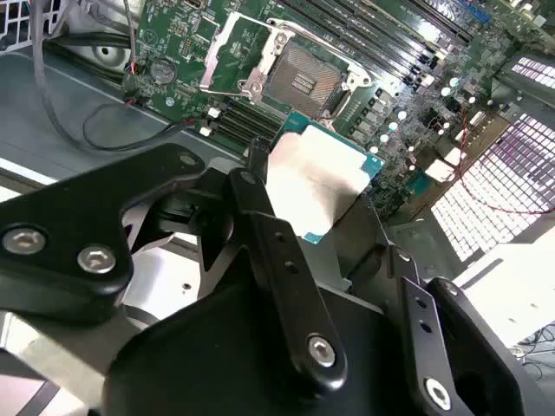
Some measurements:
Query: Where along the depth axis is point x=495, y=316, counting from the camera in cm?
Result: 51.7 centimetres.
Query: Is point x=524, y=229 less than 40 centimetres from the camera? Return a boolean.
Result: True
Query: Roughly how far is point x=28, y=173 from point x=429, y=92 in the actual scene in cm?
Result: 31.1 centimetres.
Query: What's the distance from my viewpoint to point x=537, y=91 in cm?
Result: 25.9 centimetres.
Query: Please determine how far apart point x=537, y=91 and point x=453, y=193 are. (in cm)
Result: 10.1 centimetres.
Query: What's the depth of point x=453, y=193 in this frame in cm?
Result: 31.5 centimetres.
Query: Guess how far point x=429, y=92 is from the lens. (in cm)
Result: 30.5 centimetres.
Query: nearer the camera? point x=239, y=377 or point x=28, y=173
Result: Point x=239, y=377.
